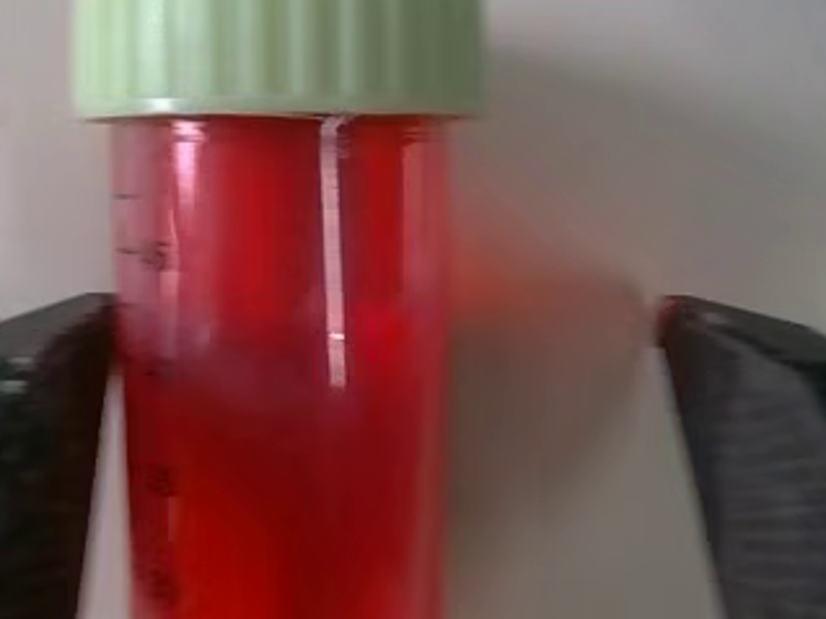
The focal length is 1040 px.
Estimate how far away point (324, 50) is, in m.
0.081
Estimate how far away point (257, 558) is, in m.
0.089
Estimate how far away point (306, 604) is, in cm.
8.9
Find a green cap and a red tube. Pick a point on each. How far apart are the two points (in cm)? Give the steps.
Green cap: at (208, 29), depth ≈ 8.1 cm
Red tube: at (283, 239), depth ≈ 8.6 cm
Gap across the image ≈ 1.7 cm
Depth gap = 8.6 - 8.1 = 0.5 cm
Total distance = sqrt(gap across the image^2 + depth gap^2) = sqrt(1.7^2 + 0.5^2) = 1.8 cm
